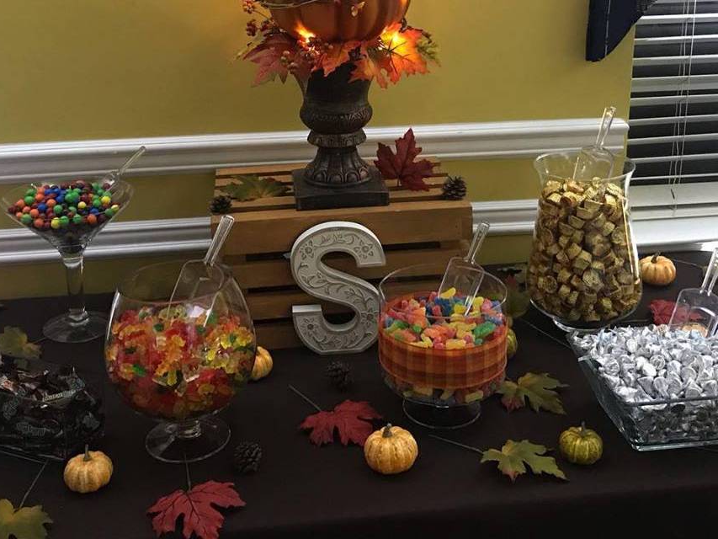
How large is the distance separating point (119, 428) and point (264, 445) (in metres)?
0.20

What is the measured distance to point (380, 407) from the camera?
3.68 feet

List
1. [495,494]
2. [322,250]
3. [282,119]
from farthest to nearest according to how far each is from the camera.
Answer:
[282,119] > [322,250] > [495,494]

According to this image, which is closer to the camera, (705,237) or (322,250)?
(322,250)

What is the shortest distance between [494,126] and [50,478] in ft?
3.08

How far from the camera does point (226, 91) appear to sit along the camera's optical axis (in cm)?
142

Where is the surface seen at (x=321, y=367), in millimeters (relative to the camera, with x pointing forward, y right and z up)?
(1222, -54, -144)

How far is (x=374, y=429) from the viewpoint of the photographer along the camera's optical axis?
1068 mm

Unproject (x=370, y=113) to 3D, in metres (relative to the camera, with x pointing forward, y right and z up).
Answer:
(1.25, 0.02, 0.23)

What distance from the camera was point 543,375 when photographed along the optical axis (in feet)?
3.82

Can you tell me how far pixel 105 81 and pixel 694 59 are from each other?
114cm

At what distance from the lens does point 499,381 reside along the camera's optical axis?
42.4 inches

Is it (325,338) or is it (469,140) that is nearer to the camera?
(325,338)

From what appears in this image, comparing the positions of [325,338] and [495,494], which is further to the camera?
[325,338]

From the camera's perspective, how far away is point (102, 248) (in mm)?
1473

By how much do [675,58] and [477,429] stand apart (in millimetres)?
989

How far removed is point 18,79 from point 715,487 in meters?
1.19

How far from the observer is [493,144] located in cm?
150

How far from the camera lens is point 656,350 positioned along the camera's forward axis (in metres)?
1.05

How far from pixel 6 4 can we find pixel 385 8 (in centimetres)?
63

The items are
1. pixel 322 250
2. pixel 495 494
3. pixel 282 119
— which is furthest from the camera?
pixel 282 119

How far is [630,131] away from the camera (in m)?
1.75

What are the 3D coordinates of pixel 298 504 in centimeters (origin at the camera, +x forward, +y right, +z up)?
(93, -7, -26)
